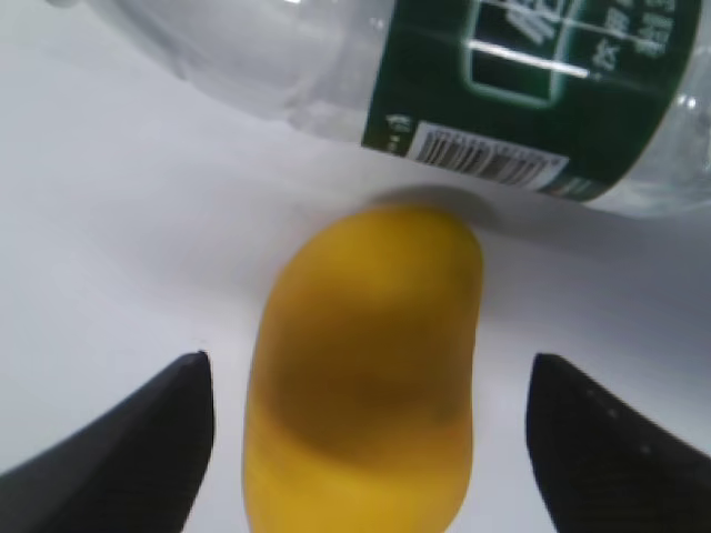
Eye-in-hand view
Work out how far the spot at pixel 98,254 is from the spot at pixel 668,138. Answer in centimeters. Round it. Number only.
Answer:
16
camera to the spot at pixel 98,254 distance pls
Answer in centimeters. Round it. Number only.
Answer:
18
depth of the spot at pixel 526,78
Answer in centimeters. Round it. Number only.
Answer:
10
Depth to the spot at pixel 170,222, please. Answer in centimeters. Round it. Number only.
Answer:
17
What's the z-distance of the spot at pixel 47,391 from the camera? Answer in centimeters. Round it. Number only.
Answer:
20
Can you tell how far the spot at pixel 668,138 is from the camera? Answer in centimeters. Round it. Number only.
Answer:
11
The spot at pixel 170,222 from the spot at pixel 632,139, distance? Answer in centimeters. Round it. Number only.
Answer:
13
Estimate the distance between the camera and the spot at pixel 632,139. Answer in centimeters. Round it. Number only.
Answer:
11
